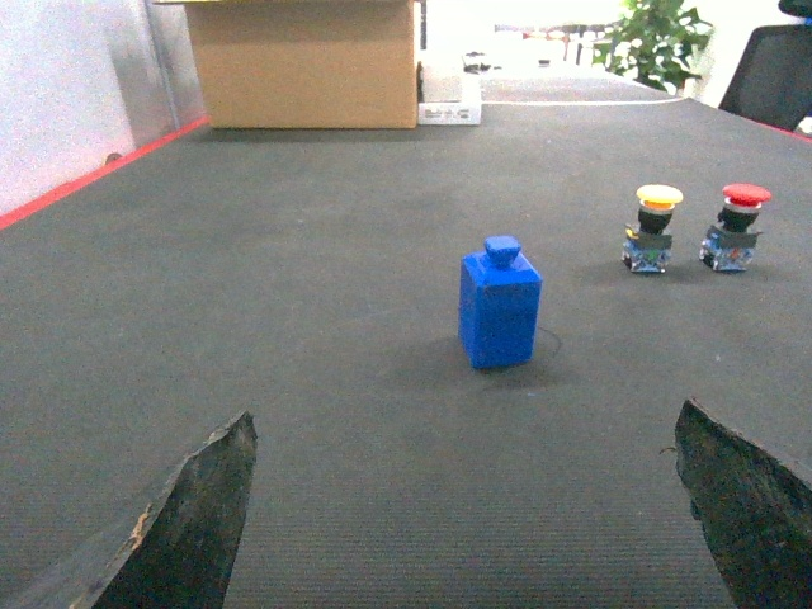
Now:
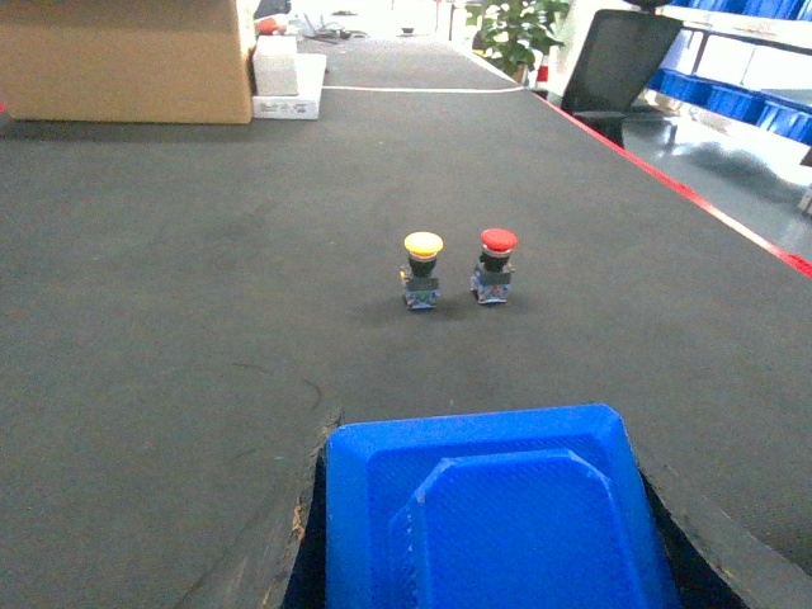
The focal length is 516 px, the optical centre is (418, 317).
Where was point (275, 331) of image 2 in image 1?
hidden
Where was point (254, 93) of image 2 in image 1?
[420, 100]
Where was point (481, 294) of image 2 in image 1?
[717, 260]
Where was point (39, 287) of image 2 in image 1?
[255, 241]
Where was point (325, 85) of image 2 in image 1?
[479, 100]
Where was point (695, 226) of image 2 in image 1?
out of view
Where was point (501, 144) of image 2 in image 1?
[680, 141]
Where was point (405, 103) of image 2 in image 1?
[563, 112]
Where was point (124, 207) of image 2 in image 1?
[317, 186]
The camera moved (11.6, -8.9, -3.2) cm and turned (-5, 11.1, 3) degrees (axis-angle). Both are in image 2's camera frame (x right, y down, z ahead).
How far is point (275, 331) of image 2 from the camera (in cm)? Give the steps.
Same point in image 1: hidden, so can't triangulate
Depth ≈ 51.5 cm
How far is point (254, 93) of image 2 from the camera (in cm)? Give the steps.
Same point in image 1: (420, 100)
Lens distortion: small
With the camera's turn undone = (420, 100) rotated by (5, -11.1, -3) degrees = (303, 42)
Shift in y = 42 − 93 = -51 px
Pixels from centre = 42 − 317 = -275 px
Depth = (focal length × move down − pixels from centre × move ahead) / shift = (516 × (-8.9) − (-275) × (-3.2)) / (-51) = (-4592.4 − 880) / (-51) = -5472.4 / (-51) = 107.3 cm
